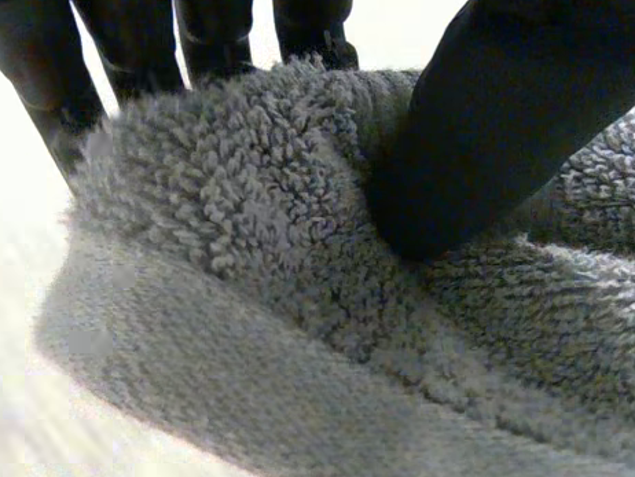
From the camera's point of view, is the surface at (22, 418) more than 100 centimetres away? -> no
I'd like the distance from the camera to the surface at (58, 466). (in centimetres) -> It's about 50.4 centimetres away.
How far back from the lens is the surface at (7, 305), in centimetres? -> Looks like 50.3 centimetres.
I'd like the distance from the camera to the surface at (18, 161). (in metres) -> Looks like 0.521 metres.
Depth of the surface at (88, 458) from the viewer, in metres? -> Depth: 0.516 metres.
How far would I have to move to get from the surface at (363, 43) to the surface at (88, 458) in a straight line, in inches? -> I'd say 22.6 inches.
